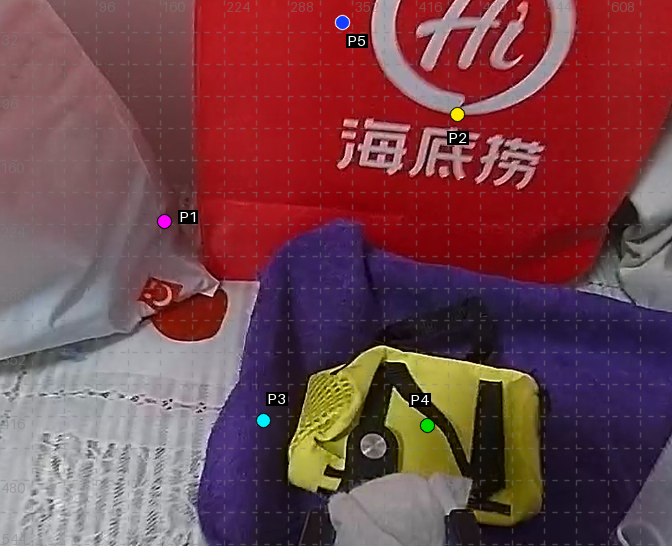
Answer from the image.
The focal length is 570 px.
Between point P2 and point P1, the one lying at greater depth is point P1.
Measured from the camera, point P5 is 217 mm away.
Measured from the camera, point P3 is 210 mm away.
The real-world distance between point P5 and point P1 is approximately 138 mm.
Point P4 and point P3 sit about 69 mm from each other.
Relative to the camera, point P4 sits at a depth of 228 mm.
